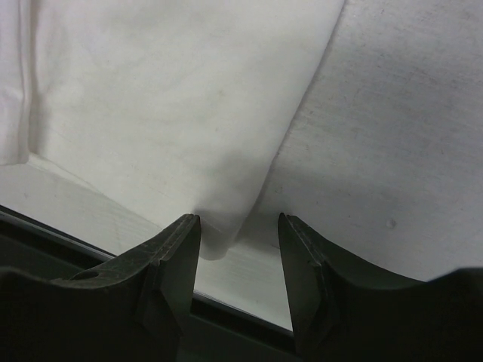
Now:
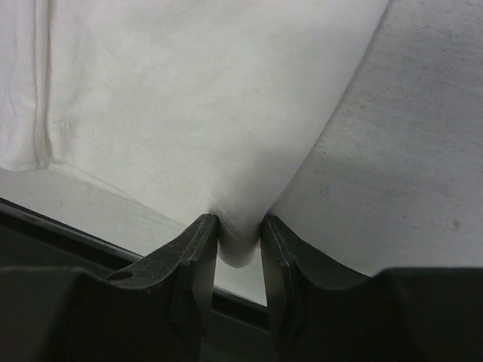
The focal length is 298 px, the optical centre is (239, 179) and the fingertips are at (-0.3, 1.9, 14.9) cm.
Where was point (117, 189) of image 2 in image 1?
[86, 183]
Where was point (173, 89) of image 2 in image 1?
[144, 87]
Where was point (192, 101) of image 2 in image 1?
[160, 99]
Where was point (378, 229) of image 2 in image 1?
[326, 227]
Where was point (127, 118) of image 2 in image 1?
[99, 112]
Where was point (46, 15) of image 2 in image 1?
[29, 7]
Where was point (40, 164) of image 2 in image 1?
[21, 158]
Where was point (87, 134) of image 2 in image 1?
[58, 126]
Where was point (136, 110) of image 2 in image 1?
[108, 105]
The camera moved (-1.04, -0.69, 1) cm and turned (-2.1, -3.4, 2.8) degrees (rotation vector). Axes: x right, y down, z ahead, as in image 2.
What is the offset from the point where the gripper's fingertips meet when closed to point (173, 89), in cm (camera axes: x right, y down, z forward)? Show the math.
Match in image 1: (144, 87)
Lens distortion: small, but the point shifts too little to triangulate reliably
Depth by eye ≈ 13.1 cm
Right of the camera = (x − centre x) × depth / focal length = (173 − 239) × 13.1 / 298 = -2.9 cm
Down from the camera = (y − centre y) × depth / focal length = (89 − 179) × 13.1 / 298 = -4.0 cm
Offset = (right, down, depth) − fingertips = (-2.9, -4.0, 13.1) − (-0.3, 1.9, 14.9) = (-2.6, -5.9, -1.8) cm
Would the fingertips close on that exact spot? no
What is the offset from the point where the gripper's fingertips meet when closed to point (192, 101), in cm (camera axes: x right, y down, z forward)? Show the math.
Match in image 1: (160, 99)
Lens distortion: small
Without the rotation = (160, 99) rotated by (2.1, 3.4, -2.8) degrees = (174, 92)
Shift in x = 174 − 192 = -18 px
Pixels from centre = 174 − 239 = -65 px
Depth = (focal length × move right − pixels from centre × move ahead) / shift = (298 × (-1.04) − (-65) × 1) / (-18) = (-309.92 − (-65)) / (-18) = -244.92 / (-18) = 13.6 cm
Right of the camera = (x − centre x) × depth / focal length = (192 − 239) × 13.6 / 298 = -2.1 cm
Down from the camera = (y − centre y) × depth / focal length = (101 − 179) × 13.6 / 298 = -3.6 cm
Offset = (right, down, depth) − fingertips = (-2.1, -3.6, 13.6) − (-0.3, 1.9, 14.9) = (-1.8, -5.5, -1.3) cm
Would the fingertips close on that exact spot? no
